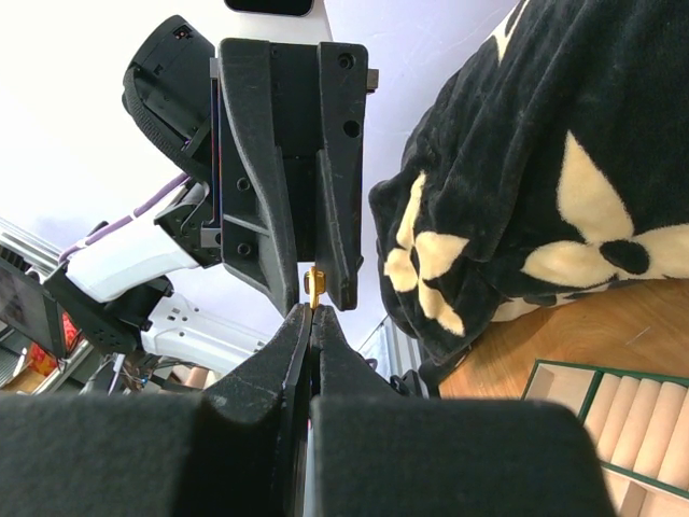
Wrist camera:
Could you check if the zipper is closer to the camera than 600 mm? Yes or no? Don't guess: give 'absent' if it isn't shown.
absent
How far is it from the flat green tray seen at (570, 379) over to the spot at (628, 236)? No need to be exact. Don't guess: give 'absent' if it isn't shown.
145 mm
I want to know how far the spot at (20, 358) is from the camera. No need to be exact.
4373 mm
